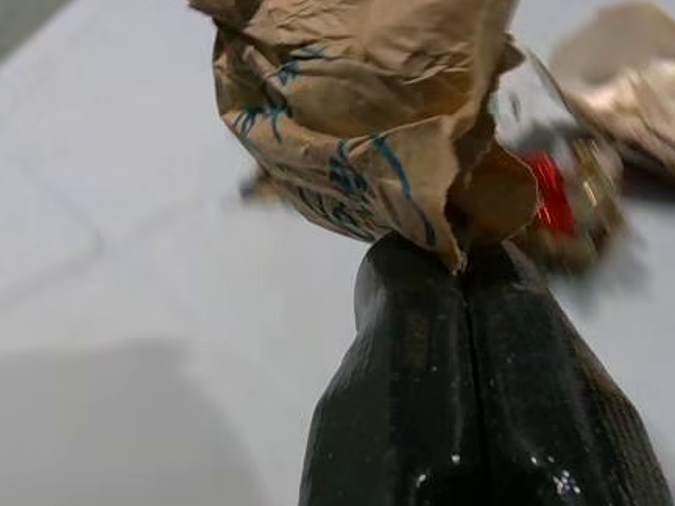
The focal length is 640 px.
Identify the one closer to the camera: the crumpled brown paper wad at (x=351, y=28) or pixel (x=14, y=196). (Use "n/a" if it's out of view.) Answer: The crumpled brown paper wad at (x=351, y=28)
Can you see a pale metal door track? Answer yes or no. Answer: No
